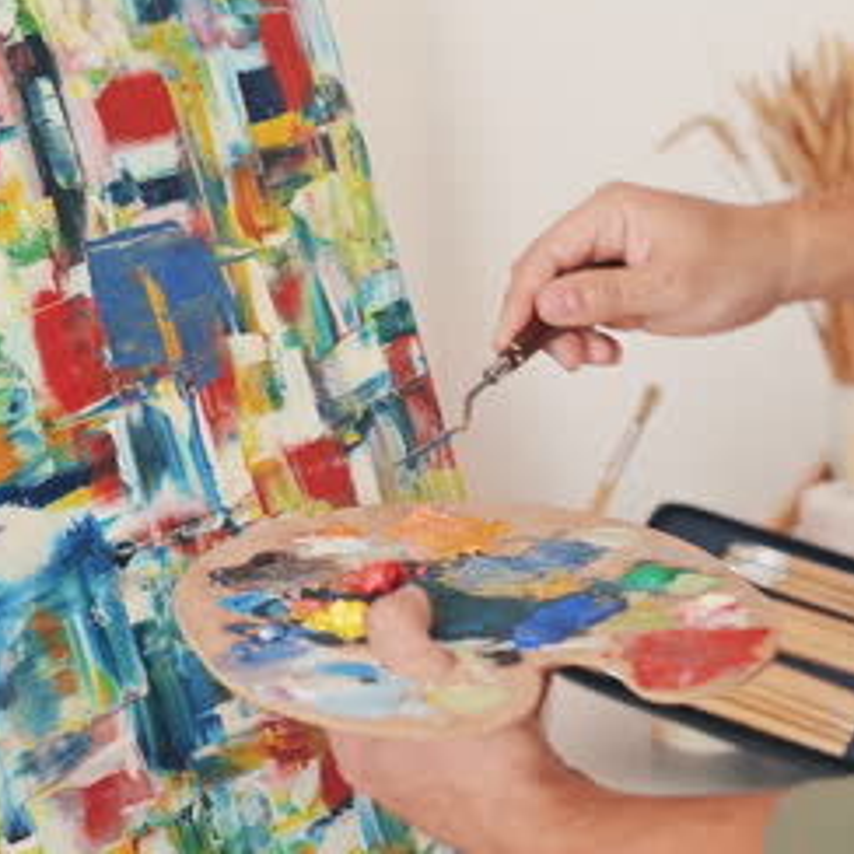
What does the wooden palette near x=481, y=610 measure lengthwise? Report lengths in millimeters. Roughly is fine. Digits only.
=> 270
the depth at the wooden palette near x=481, y=610? Report lengths in millimeters. Roughly is fine. Digits only.
=> 1066
